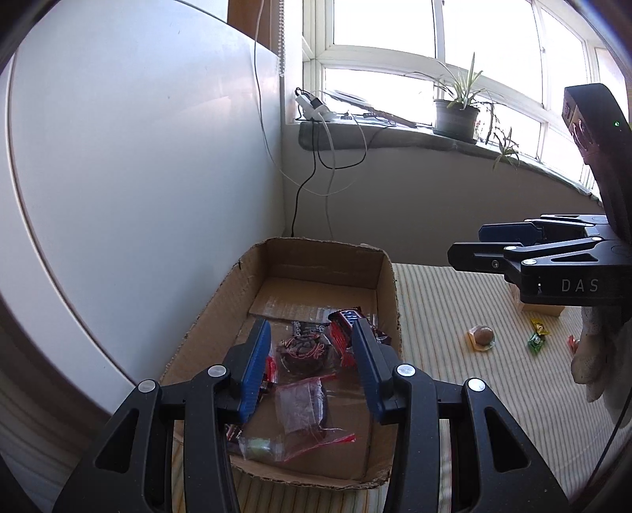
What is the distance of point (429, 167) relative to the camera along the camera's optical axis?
569 millimetres

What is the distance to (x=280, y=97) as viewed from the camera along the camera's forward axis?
524 mm

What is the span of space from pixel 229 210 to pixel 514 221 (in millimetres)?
842

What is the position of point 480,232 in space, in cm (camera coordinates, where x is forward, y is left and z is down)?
(17.2, -14.6, -2.6)

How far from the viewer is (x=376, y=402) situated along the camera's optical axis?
6.9 centimetres

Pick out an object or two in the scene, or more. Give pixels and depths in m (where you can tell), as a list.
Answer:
- printed clear packet (304, 349)
- cardboard box (389, 276): 0.257 m
- little green sweet (259, 446): 0.144 m

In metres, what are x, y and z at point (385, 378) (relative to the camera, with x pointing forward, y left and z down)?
(0.073, -0.025, 0.040)

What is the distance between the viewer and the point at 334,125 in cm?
54.9

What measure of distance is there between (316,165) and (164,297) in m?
0.512

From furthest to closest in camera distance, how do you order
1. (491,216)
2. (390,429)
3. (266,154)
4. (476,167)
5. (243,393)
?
(491,216), (476,167), (266,154), (390,429), (243,393)

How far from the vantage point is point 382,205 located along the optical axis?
0.638 meters

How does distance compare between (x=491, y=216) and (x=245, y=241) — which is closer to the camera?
(x=245, y=241)

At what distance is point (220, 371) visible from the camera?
0.250 ft

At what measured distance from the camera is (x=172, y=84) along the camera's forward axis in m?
0.165

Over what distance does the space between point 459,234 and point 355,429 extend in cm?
68.1

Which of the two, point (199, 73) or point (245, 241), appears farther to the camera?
point (245, 241)

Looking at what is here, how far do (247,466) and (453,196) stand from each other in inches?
29.07

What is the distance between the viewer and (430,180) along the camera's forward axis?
58.6cm
